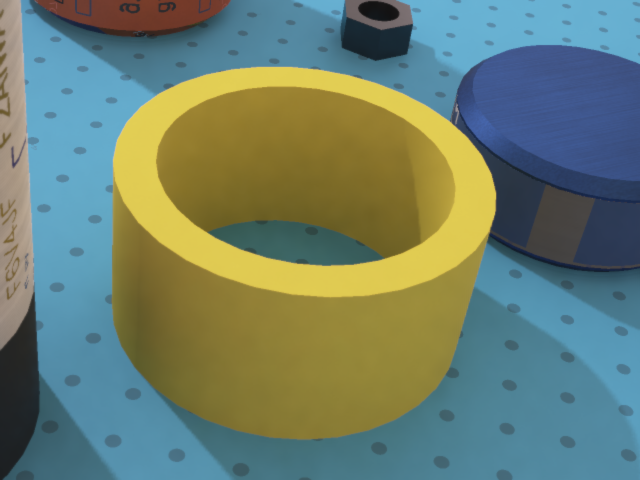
<question>How far away from the viewer does the nut near (376,28) sit? I need it in millimetres. Leave out the unit.</question>
<answer>412</answer>
<question>quick check: the point at (287,367) or the point at (187,210) closer to cam?</question>
<answer>point at (287,367)</answer>
<question>Calculate the distance from the point at (187,210) to the point at (492,89). I need it in millimetres. Leave out the unit.</question>
<answer>104</answer>
<question>Tell me the depth offset from the point at (299,322) to the point at (250,88). I need it in millimetres. Leave out the unit.</question>
<answer>57</answer>
<question>How far away does the point at (442,209) sit from the point where this was shot? I need it in millimetres. Leave out the unit.</question>
<answer>293</answer>
